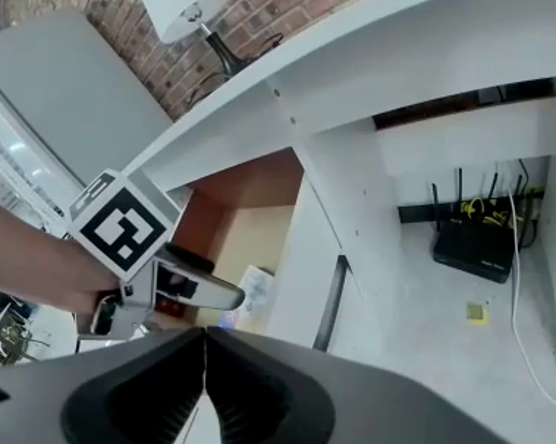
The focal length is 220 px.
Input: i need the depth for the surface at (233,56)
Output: 49.5 cm
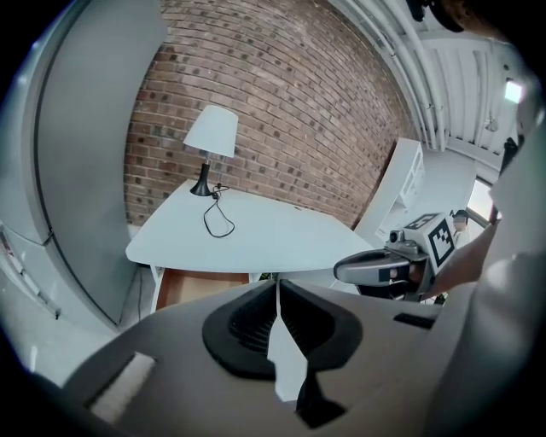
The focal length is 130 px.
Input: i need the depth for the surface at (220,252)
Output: 29.5 cm
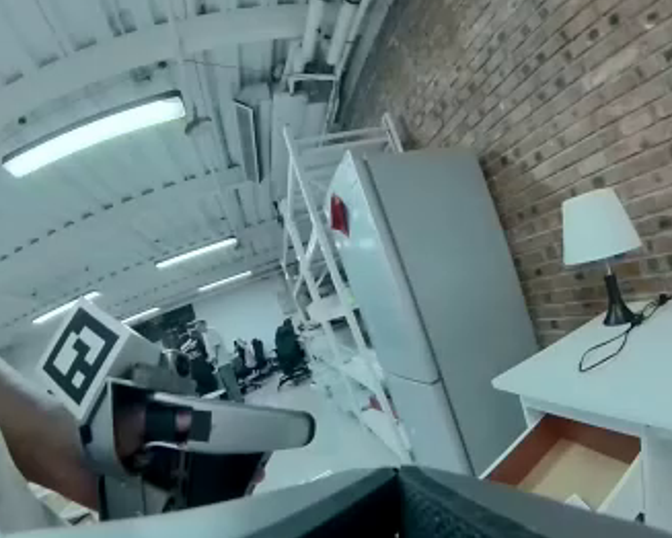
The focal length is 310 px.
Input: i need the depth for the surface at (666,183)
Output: 54.9 cm
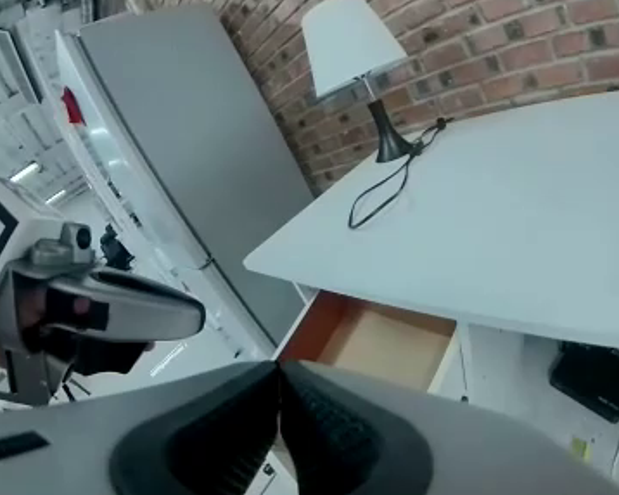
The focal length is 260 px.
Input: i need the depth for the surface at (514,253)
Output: 19.5 cm
